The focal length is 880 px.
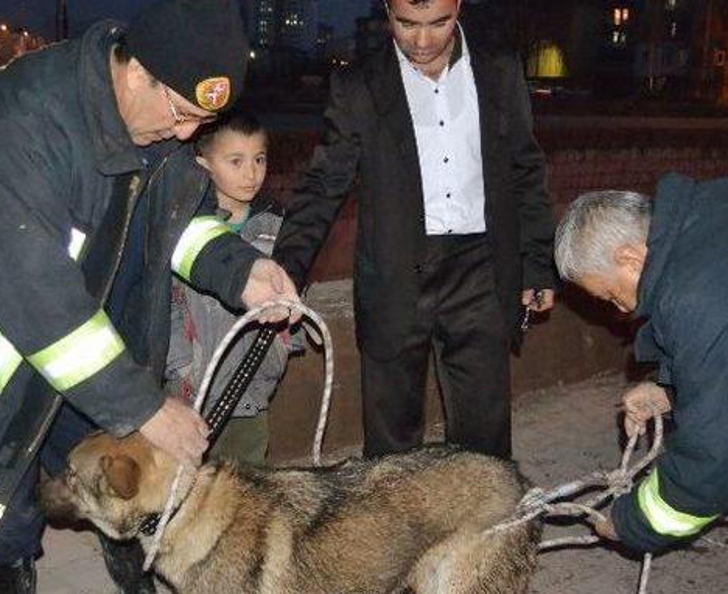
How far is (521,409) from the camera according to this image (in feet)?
21.4

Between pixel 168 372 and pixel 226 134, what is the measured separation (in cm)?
112

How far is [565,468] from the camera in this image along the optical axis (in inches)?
223

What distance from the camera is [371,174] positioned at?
390cm

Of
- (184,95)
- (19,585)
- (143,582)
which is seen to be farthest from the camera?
(143,582)

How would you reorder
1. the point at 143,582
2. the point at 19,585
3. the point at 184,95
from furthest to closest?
the point at 143,582 → the point at 19,585 → the point at 184,95

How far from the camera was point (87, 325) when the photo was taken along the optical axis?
2.51 meters

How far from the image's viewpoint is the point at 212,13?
2477 mm

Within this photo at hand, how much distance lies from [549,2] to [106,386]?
168ft

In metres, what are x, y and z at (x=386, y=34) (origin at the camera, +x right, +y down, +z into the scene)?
(0.11, -1.24, 4.13)

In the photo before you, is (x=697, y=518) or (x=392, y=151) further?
(x=392, y=151)

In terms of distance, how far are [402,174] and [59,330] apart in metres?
1.83

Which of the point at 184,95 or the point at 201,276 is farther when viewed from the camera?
the point at 201,276

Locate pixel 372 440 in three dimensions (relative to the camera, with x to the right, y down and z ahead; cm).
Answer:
(4, 69, 422)

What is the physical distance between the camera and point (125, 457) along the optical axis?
286 cm

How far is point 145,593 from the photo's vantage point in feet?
12.4

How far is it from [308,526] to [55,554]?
1837 mm

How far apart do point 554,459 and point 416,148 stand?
9.17 ft

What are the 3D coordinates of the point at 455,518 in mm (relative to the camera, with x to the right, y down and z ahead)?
(337, 821, 3248)

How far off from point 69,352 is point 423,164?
1.95 meters

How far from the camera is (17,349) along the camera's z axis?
2501mm

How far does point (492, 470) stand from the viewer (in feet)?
11.1

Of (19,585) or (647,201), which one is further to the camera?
(19,585)
